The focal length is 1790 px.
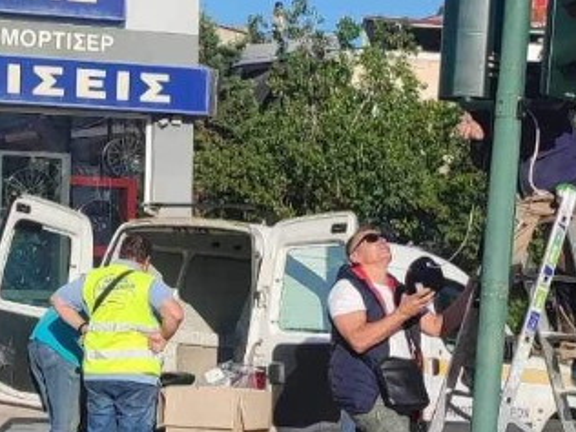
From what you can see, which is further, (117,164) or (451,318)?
(117,164)

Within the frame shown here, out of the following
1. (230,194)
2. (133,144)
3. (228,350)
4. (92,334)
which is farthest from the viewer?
(230,194)

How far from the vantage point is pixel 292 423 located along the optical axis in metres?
10.8

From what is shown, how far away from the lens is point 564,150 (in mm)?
8304

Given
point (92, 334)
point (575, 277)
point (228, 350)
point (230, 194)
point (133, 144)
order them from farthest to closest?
point (230, 194) > point (133, 144) > point (228, 350) > point (92, 334) > point (575, 277)

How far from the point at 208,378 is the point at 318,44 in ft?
91.2

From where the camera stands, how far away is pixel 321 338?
10.9m

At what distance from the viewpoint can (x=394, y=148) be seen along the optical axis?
94.2 ft

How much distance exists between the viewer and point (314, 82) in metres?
31.5

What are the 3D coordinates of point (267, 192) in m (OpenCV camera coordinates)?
(-0.33, -0.37, 28.07)

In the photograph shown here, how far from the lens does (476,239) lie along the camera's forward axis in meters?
25.5

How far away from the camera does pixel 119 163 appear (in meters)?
20.7

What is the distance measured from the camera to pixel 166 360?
12.6 meters

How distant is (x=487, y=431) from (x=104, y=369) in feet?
10.4

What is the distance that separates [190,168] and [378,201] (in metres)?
8.53

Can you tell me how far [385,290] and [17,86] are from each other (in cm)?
1187

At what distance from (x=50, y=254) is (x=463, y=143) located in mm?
20758

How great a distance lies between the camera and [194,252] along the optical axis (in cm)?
1261

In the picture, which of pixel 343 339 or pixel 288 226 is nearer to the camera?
pixel 343 339

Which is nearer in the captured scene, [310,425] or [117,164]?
[310,425]

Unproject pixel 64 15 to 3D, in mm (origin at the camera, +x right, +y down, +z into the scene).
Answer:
(-2459, -2218, 20091)

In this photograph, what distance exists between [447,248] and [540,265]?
24.3 meters

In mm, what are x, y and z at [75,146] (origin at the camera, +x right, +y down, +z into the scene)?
(-2411, -789, 20684)
